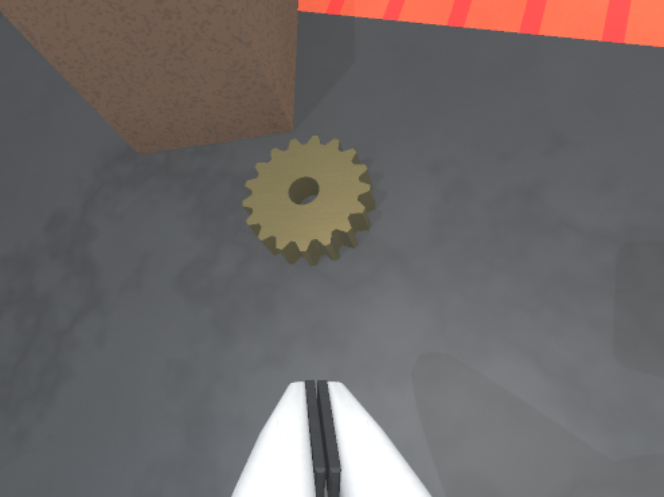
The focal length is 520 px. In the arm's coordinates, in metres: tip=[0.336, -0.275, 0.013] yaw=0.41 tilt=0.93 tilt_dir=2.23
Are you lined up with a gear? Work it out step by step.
Gear: pixel (317, 216)
Going straight down, the gripper lands at: (366, 426)
Gap right in the image: about -0.008 m
Gap up in the image: about 0.071 m
Image right, in the arm's axes = (cos(yaw), sin(yaw)) = (cos(0.41), sin(0.41)) = (0.917, 0.399)
Image up, in the arm's axes = (-sin(yaw), cos(yaw)) = (-0.399, 0.917)
Move = gap right * image right + gap up * image up = -0.008 * (0.917, 0.399) + 0.071 * (-0.399, 0.917) = (-0.036, 0.062) m
Target = tip + move = (0.336, -0.275) + (-0.036, 0.062) = (0.300, -0.213) m
Length of the move = sqrt((-0.036)^2 + 0.062^2) = 0.072 m
Lined up (within 0.02 m)? 0.072 >= 0.02, so no
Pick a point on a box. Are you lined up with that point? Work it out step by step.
Box: pixel (161, 10)
Going straight down, the gripper lands at: (366, 426)
Gap right in the image: about -0.045 m
Gap up in the image: about 0.125 m
Image right, in the arm's axes = (cos(yaw), sin(yaw)) = (cos(0.41), sin(0.41)) = (0.917, 0.399)
Image up, in the arm's axes = (-sin(yaw), cos(yaw)) = (-0.399, 0.917)
Move = gap right * image right + gap up * image up = -0.045 * (0.917, 0.399) + 0.125 * (-0.399, 0.917) = (-0.091, 0.097) m
Target = tip + move = (0.336, -0.275) + (-0.091, 0.097) = (0.245, -0.178) m
Length of the move = sqrt((-0.091)^2 + 0.097^2) = 0.133 m
Lined up (within 0.02 m)? 0.133 >= 0.02, so no
